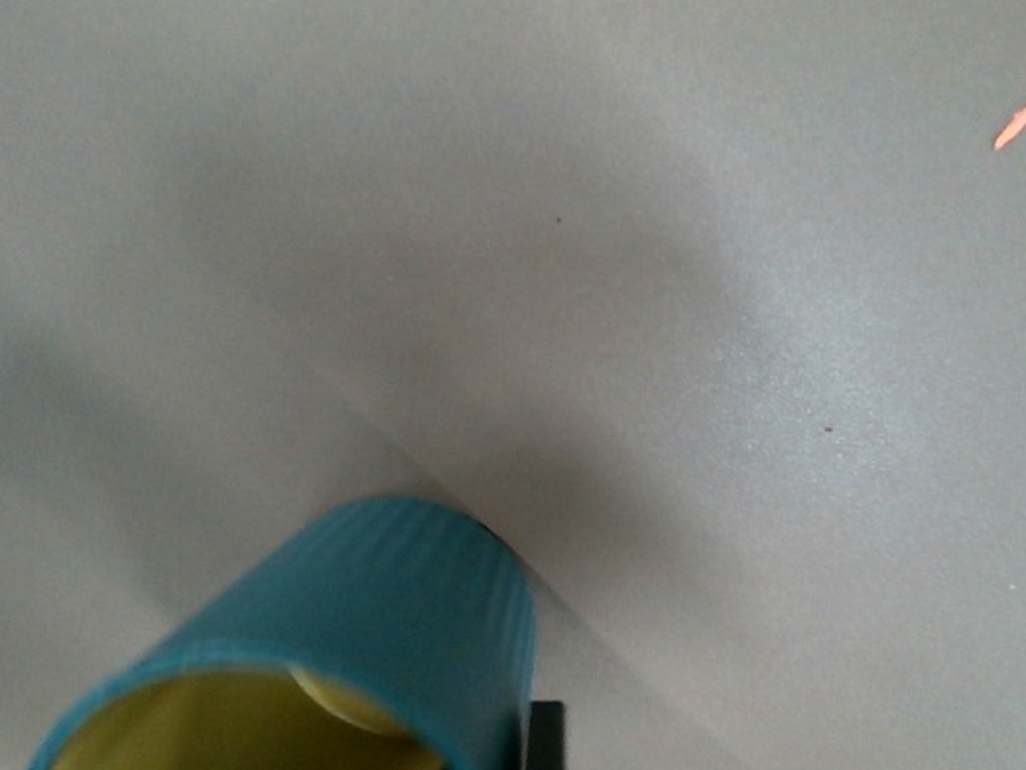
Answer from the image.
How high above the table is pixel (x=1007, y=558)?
About 0.0 centimeters.
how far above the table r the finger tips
About 4.4 centimeters.
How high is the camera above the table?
About 18.7 centimeters.
